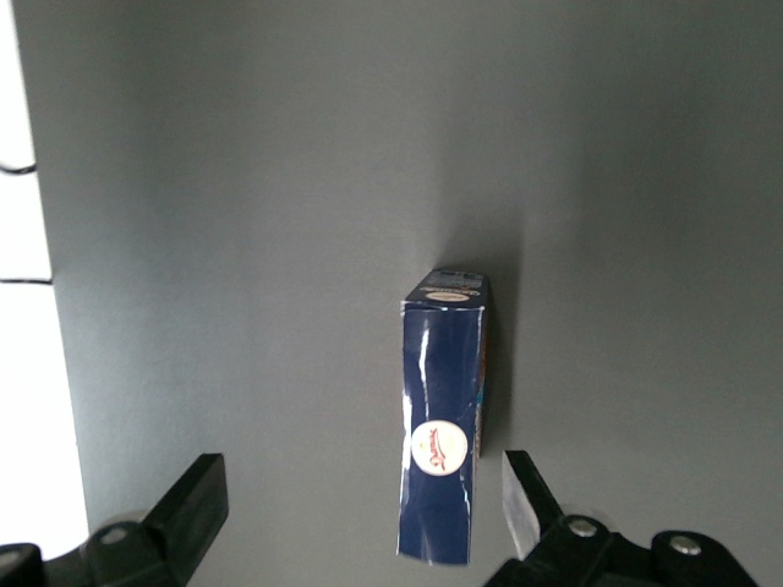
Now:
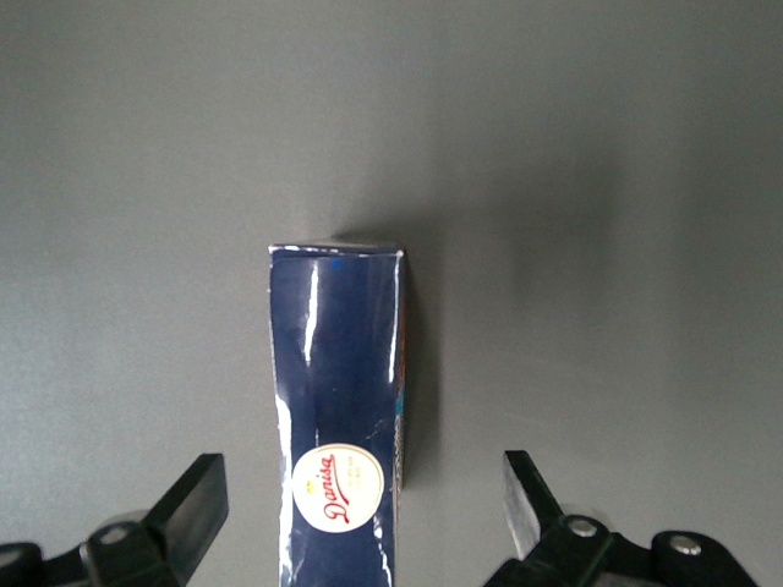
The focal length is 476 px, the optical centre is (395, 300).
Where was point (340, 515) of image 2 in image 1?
[439, 464]
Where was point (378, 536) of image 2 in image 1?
[462, 479]
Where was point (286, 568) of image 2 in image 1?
[405, 494]
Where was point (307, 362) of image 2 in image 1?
[422, 372]
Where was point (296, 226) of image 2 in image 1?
[408, 260]
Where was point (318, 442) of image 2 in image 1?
[428, 418]
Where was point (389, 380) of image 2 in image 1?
[473, 385]
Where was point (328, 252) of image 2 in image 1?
[438, 306]
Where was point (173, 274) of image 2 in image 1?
[320, 292]
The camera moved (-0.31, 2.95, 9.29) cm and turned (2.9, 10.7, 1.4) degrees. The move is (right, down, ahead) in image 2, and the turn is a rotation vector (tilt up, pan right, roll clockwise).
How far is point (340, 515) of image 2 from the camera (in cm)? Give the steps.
Same point in image 1: (439, 464)
Lens distortion: small
Without the rotation = (439, 464) rotated by (-2.9, -10.7, -1.4) degrees = (354, 491)
Shift in y = 491 − 515 = -24 px
Pixels from centre = 491 − 300 = 191 px
Depth = (focal length × move down − pixels from centre × move ahead) ÷ shift = (476 × 2.95 − 191 × 9.29) ÷ (-24) = (1404.2 − 1774.39) ÷ (-24) = -370.19 ÷ (-24) = 15.4 cm
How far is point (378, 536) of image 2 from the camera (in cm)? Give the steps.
Same point in image 1: (462, 479)
Lens distortion: small
Without the rotation = (462, 479) rotated by (-2.9, -10.7, -1.4) degrees = (378, 505)
Shift in y = 505 − 536 = -31 px
Pixels from centre = 505 − 300 = 205 px
Depth = (focal length × move down − pixels from centre × move ahead) ÷ shift = (476 × 2.95 − 205 × 9.29) ÷ (-31) = (1404.2 − 1904.45) ÷ (-31) = -500.25 ÷ (-31) = 16.1 cm
